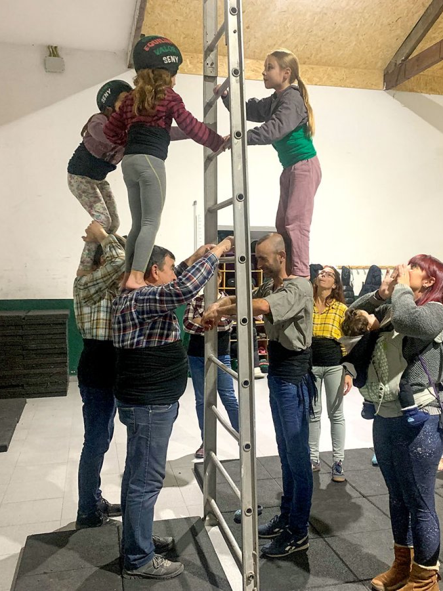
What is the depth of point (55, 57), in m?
6.39
